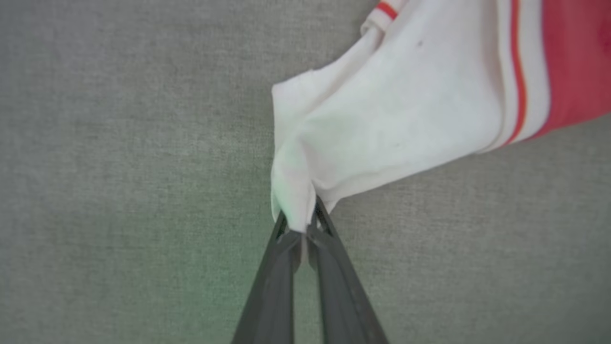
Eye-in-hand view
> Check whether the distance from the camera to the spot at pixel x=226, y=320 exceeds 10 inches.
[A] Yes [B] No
B
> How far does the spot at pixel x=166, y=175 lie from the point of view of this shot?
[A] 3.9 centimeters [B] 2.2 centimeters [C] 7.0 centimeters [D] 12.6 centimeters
D
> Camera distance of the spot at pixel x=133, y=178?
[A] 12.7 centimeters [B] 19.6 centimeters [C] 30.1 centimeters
A
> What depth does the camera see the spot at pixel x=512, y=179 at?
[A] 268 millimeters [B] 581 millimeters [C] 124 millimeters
C
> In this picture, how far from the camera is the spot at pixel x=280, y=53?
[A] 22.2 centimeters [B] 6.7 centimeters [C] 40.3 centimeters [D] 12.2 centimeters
D
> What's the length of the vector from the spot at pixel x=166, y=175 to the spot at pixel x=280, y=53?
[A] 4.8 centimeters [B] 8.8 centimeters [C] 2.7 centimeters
B
